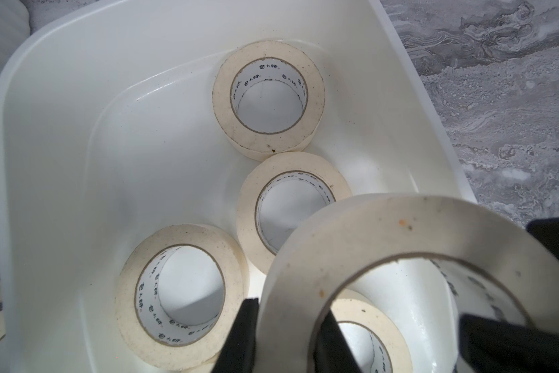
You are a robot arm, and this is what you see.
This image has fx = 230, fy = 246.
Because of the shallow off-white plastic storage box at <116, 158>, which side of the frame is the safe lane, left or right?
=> right
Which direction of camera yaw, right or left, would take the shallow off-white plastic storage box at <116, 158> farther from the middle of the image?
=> right
